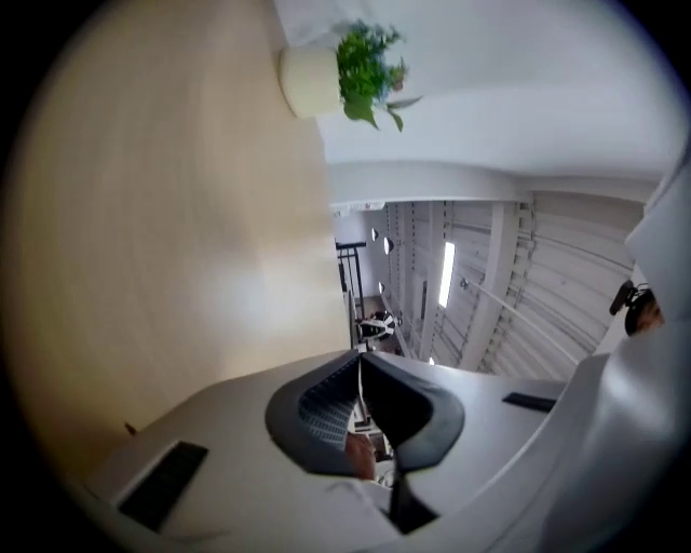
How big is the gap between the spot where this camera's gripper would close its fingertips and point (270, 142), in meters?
0.21

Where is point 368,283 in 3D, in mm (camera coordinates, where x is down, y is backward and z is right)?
(379, -5188, 367)

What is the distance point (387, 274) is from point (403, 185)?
160.46 inches

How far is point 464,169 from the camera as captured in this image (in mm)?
1081

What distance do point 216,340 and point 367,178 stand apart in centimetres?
126.0

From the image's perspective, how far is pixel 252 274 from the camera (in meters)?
0.11

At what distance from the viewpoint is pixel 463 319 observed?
9.442 ft

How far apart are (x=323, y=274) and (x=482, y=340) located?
299.5 cm

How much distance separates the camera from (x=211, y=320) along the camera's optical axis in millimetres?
64

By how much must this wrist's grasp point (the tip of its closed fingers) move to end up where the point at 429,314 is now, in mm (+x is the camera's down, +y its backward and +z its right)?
(1056, -3803, 1832)

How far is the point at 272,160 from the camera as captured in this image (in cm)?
14.0

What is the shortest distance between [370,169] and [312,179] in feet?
3.03

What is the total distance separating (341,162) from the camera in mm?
943

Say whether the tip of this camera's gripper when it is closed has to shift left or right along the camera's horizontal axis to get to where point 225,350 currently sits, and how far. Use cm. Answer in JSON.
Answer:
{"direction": "left", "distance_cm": 7.9}

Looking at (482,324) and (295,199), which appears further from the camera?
(482,324)

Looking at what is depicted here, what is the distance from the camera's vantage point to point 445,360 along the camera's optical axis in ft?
11.70

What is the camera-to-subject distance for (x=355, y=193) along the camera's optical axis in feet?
3.71

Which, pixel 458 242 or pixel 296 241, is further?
pixel 458 242

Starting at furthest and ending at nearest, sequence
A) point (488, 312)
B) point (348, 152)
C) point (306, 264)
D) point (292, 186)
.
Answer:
point (488, 312), point (348, 152), point (306, 264), point (292, 186)

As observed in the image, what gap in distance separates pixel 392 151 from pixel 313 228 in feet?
2.68

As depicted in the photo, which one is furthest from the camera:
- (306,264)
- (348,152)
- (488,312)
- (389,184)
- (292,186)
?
(488,312)

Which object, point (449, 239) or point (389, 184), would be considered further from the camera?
point (449, 239)

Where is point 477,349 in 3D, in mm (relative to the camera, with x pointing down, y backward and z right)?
(1323, -2243, 2040)

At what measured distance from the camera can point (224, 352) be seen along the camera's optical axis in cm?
6.8

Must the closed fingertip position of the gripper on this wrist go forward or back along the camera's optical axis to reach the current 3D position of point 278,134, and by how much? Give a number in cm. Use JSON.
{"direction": "forward", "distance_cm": 3.6}

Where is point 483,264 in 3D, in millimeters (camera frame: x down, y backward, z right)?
(-125, -2306, 2076)

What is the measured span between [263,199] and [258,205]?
1.3 centimetres
